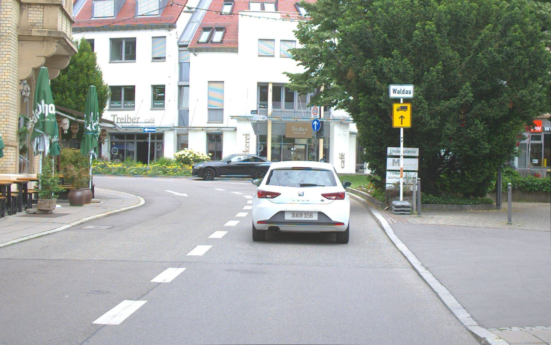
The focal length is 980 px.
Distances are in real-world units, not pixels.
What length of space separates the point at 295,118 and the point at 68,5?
3762 cm

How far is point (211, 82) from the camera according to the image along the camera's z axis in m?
64.9

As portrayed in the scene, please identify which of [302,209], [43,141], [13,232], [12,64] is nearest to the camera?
[302,209]

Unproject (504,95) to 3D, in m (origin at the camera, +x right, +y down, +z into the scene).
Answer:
(5.92, -1.88, 25.26)

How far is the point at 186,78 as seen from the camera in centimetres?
6594

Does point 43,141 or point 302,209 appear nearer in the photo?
point 302,209

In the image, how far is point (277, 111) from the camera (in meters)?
64.4

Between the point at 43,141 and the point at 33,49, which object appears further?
the point at 43,141

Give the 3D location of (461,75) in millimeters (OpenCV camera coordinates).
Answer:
(4720, -2332, 24767)

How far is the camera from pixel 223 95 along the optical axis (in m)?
64.9

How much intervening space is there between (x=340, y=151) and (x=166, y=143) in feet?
45.8

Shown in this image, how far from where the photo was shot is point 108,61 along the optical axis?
6764 cm

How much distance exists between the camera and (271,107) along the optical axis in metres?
56.7

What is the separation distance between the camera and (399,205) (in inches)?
992

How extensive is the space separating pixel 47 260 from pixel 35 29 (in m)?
13.2

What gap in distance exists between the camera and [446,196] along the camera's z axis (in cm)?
2728

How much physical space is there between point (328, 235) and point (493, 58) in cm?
994

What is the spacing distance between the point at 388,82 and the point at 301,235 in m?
10.4

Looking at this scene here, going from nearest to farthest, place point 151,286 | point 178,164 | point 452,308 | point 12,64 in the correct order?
point 452,308 < point 151,286 < point 12,64 < point 178,164

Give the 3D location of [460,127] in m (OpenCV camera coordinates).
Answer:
(4.73, -1.03, 24.86)

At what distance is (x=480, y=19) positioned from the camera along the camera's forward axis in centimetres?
2511

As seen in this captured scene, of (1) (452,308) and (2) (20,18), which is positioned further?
(2) (20,18)

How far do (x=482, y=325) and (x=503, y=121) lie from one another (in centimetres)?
1701
